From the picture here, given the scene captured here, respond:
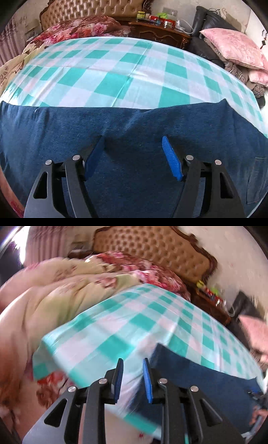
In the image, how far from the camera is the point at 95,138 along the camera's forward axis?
10.4 cm

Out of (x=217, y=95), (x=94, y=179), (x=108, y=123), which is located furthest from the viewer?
(x=217, y=95)

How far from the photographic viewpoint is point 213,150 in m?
0.103

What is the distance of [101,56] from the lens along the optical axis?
0.794ft

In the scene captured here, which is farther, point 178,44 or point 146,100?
point 178,44

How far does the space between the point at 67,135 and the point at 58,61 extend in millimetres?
282

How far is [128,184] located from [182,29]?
119.8cm

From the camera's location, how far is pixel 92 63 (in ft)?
0.732

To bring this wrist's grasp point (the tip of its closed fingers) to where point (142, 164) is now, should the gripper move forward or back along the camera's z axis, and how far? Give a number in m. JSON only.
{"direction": "back", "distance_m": 0.029}

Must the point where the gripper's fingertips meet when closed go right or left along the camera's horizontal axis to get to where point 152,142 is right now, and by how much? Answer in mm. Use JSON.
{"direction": "right", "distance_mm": 19}

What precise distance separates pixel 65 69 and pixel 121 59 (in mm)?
152

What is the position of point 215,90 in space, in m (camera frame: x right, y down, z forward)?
(0.204, -0.051, 0.201)

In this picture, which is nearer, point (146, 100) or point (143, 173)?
point (143, 173)

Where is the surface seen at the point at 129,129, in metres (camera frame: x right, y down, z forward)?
(-0.007, 0.021, 0.121)

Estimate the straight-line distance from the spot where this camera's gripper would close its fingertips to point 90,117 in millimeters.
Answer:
67

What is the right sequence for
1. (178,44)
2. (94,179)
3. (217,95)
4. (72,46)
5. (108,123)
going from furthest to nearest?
(178,44) → (72,46) → (217,95) → (108,123) → (94,179)

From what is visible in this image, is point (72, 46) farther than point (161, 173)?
Yes

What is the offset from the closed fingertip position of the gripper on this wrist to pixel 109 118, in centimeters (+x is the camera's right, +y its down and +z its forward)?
(-3.4, -2.7, 0.2)

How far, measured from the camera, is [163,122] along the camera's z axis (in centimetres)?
12.4

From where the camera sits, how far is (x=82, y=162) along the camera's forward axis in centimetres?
6.5

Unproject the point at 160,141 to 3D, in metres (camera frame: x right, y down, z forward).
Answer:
(0.029, 0.035, 0.113)

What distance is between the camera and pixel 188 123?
0.124 meters

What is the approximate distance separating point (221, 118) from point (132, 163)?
15.8 centimetres

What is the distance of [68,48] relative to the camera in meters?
0.299

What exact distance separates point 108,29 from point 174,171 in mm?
1046

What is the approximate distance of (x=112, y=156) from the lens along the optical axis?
0.339 ft

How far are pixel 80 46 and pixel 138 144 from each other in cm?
40.0
